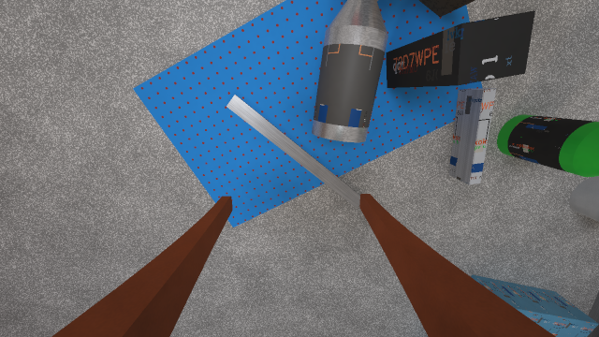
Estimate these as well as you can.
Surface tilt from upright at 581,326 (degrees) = 88
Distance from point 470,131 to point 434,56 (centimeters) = 13.4
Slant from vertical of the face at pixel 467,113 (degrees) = 0
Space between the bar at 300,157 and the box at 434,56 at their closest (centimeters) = 11.9
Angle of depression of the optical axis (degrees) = 71
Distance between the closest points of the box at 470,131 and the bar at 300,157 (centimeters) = 11.9
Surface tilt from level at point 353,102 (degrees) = 2
